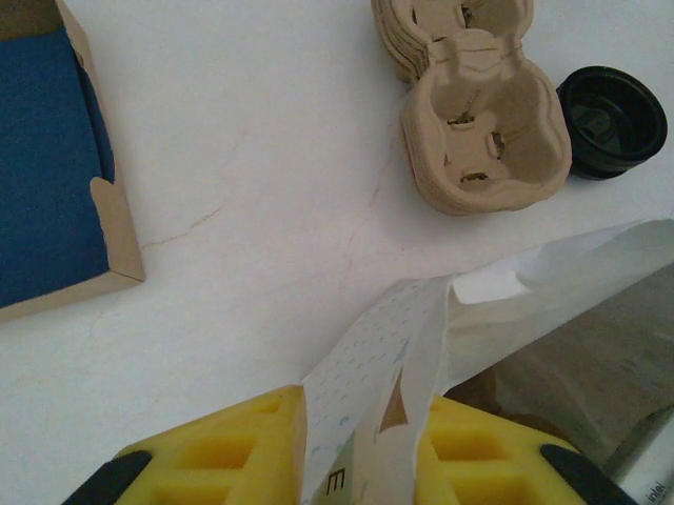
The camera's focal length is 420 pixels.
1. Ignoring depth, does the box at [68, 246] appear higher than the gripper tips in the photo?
Yes
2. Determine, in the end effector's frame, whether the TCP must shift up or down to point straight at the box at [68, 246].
Down
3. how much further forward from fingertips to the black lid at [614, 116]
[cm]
Approx. 29.4 centimetres
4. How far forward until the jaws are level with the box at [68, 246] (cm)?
Approx. 19.1 centimetres
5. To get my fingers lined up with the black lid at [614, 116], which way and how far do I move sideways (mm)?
230 millimetres to the right
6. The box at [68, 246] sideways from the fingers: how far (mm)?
191 millimetres to the left
